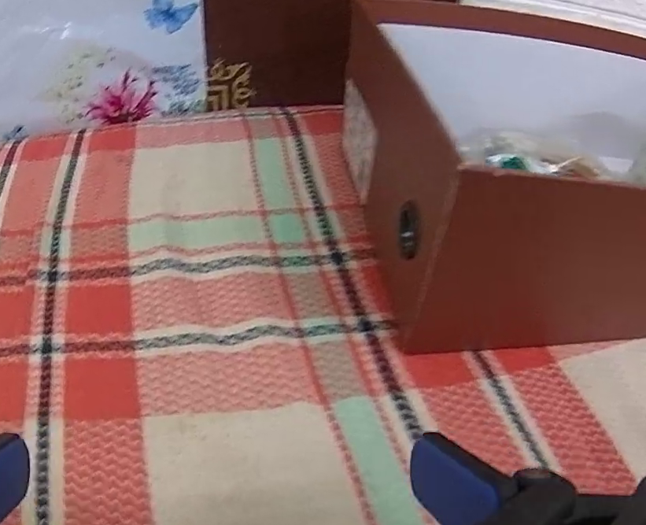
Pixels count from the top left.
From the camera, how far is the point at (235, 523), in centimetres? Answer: 19.8 centimetres.
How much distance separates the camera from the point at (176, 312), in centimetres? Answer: I'd say 27.3 centimetres.
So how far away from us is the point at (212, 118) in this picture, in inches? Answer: Roughly 16.6 inches.
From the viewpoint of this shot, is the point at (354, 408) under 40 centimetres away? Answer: yes
